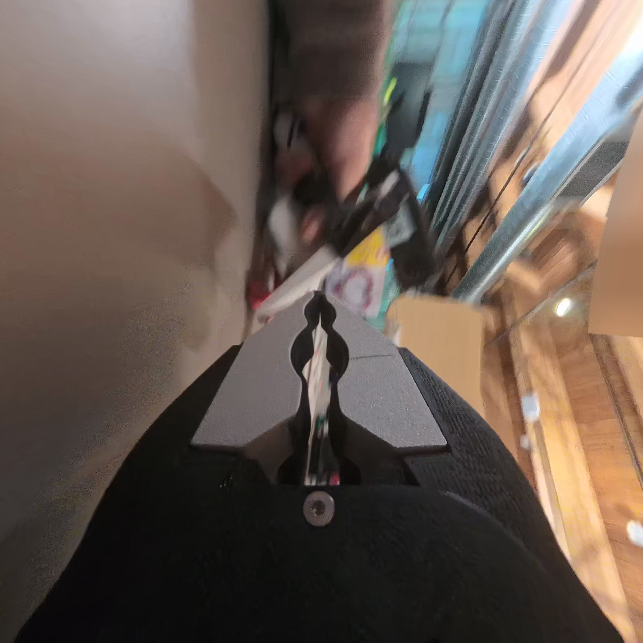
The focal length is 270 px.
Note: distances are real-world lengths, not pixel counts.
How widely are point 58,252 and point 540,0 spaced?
219.90 inches

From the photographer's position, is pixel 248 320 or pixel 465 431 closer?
pixel 465 431

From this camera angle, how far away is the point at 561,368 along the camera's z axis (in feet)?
10.821

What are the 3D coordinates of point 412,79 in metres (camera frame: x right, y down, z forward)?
(1.617, -4.319, 4.816)

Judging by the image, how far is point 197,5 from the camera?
11.4cm

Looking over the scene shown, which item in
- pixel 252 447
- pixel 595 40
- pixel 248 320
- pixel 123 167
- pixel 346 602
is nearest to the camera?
pixel 346 602

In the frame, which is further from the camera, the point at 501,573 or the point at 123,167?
the point at 123,167

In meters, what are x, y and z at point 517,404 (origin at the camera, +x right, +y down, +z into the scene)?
(2.921, 1.232, 4.025)

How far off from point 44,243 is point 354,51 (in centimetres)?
22.7

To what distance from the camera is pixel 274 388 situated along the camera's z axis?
8.0 cm

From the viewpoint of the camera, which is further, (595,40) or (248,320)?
(595,40)

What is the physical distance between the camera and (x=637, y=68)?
1.779 meters

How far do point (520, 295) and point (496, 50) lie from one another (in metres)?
3.756

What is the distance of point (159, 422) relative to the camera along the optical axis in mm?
71

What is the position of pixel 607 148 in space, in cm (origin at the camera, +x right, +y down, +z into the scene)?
(220.2, -132.8, 207.5)

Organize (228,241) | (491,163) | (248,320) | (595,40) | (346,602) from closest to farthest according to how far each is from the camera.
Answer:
(346,602) → (228,241) → (248,320) → (595,40) → (491,163)

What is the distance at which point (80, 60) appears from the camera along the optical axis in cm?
7.1

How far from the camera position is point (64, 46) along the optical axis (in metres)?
0.067

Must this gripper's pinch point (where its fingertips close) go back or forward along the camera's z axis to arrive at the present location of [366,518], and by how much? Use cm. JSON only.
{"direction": "back", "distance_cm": 10.5}

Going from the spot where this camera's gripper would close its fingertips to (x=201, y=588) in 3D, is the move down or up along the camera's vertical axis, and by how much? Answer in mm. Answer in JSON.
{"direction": "down", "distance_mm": 54}

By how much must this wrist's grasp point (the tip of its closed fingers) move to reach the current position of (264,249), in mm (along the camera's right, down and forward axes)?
(-47, -46, 69)

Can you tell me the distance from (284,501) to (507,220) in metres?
4.012

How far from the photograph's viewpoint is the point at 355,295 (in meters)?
0.685

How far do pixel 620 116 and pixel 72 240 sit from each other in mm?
3157

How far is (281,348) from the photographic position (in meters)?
0.096

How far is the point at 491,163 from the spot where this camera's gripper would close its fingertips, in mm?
6041

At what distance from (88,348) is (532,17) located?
5720mm
